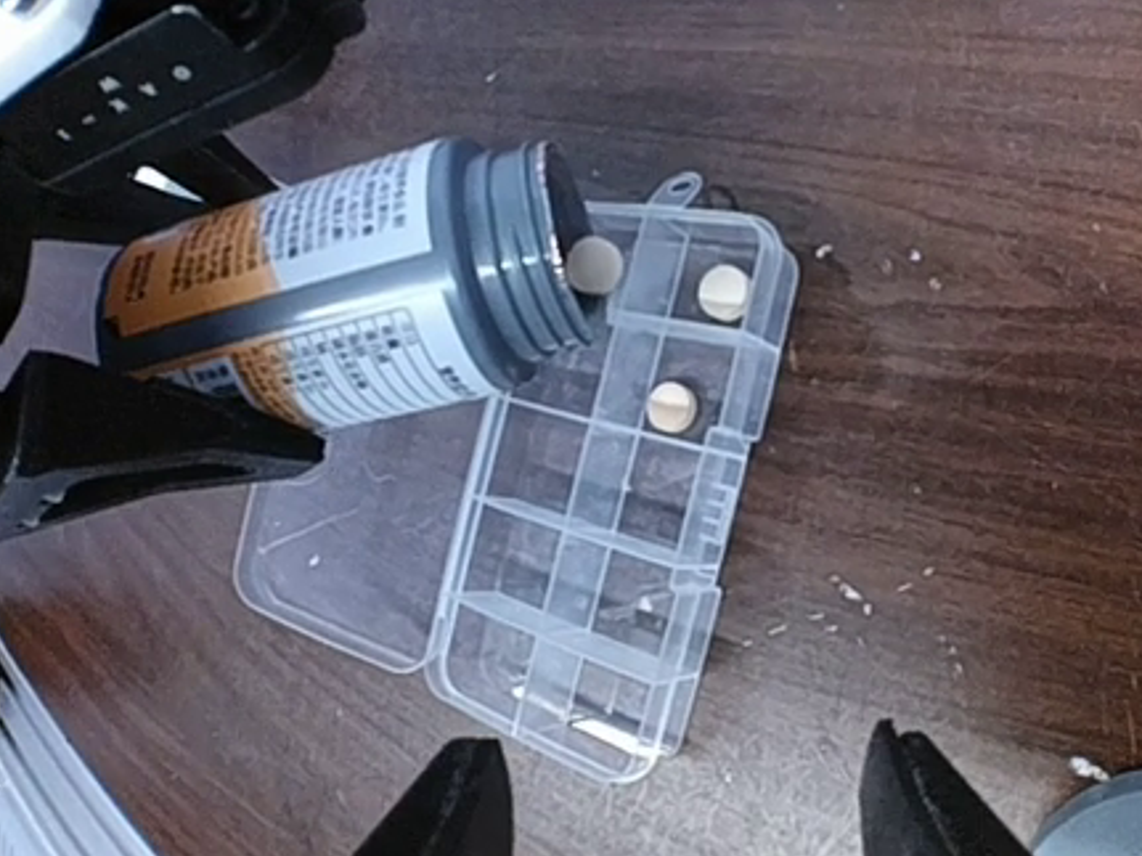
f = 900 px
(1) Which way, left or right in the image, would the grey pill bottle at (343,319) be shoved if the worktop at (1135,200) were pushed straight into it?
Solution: left
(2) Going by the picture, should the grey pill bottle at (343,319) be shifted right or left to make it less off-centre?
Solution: right
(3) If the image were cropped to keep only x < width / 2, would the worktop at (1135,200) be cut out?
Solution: yes
